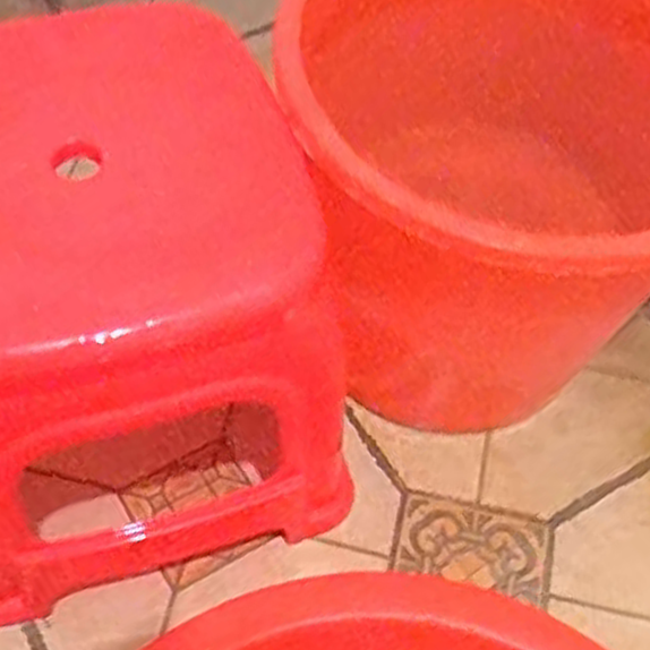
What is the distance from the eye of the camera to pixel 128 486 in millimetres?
691

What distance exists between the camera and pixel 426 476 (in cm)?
72.4

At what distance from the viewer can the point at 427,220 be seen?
1.649 feet

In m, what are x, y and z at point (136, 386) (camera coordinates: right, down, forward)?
(-0.100, 0.033, 0.473)

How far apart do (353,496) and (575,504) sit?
0.177 m

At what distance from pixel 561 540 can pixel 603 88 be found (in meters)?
0.341

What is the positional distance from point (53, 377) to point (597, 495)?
0.462 metres

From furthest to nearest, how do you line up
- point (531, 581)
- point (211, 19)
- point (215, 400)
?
1. point (531, 581)
2. point (211, 19)
3. point (215, 400)

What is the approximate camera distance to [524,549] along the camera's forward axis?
69.4cm

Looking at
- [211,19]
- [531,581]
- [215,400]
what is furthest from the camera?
[531,581]

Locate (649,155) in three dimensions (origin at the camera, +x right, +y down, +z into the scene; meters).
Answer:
(0.245, -0.126, 0.716)

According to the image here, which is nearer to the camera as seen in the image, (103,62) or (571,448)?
(103,62)

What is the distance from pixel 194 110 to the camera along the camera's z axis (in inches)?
21.28

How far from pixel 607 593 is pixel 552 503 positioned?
0.080 metres

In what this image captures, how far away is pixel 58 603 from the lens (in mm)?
629

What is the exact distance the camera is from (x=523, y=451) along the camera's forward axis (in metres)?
0.740

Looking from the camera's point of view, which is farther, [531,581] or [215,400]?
[531,581]

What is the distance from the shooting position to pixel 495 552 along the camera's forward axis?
0.692 metres

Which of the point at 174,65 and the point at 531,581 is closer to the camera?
the point at 174,65

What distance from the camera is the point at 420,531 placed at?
2.282 ft

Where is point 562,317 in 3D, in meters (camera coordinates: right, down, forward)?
(0.180, -0.004, 0.704)

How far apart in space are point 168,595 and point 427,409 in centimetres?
25.7

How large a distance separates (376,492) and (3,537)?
29.3cm
